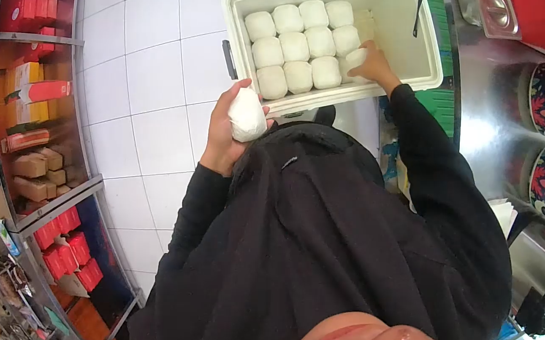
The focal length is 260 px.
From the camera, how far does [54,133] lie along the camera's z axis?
144.8 cm

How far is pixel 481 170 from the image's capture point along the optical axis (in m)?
0.573

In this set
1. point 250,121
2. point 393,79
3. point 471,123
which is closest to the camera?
point 250,121

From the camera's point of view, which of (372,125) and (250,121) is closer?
(250,121)

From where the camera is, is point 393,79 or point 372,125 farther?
point 372,125

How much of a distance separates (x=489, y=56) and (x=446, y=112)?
16.83 inches

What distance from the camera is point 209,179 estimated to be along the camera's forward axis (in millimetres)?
399

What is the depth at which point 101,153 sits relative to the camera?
1567 mm

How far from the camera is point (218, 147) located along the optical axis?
389mm

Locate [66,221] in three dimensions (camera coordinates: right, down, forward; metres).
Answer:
(-1.467, 0.364, 1.386)

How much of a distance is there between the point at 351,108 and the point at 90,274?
221.5 cm

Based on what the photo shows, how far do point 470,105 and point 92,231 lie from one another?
88.47 inches

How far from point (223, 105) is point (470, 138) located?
2.096 ft

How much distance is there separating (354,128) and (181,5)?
1.267 metres

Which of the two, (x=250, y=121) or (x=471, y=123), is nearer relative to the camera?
(x=250, y=121)

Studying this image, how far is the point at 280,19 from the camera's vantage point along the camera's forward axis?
592 millimetres

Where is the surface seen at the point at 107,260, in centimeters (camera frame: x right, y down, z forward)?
(-129.8, 70.6, 163.9)

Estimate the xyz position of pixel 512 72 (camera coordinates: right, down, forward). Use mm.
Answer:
(771, -321, 517)

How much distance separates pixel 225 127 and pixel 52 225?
1716mm

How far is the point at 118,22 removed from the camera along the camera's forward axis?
4.137 feet

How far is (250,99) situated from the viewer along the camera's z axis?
0.396 meters

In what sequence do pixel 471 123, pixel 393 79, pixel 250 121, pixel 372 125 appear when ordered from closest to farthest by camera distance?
pixel 250 121 < pixel 393 79 < pixel 471 123 < pixel 372 125

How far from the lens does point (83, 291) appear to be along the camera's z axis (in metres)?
1.497
